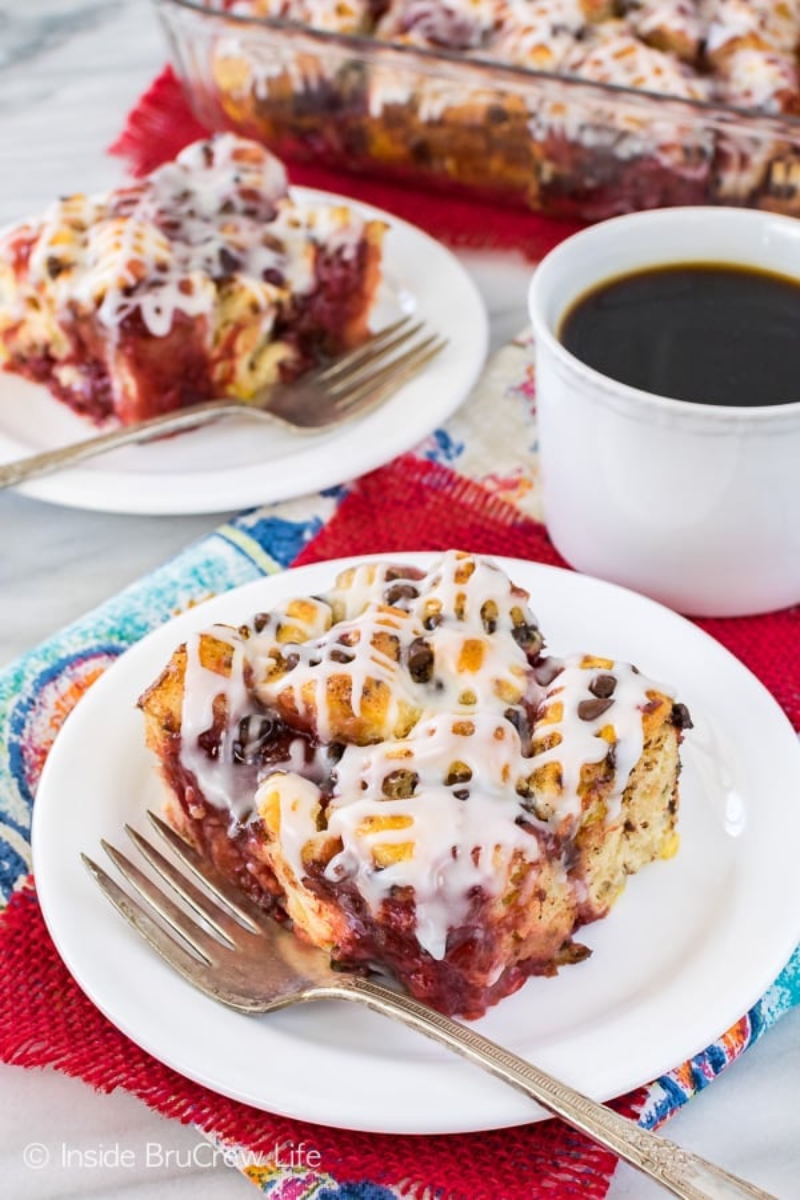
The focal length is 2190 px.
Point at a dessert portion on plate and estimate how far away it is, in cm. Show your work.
Position in the image: (419, 775)
Endpoints: (143, 699), (675, 843)
Size in pixels = sqrt((675 - 143)^2 + (843 - 699)^2) = 551 px
Real size: about 12.0 cm
Distance = focal length * real size / size in pixels = 2190 * 12.0 / 551 = 47.7 cm
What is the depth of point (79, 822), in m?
0.50
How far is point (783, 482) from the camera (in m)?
0.56
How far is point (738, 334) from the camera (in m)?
0.58
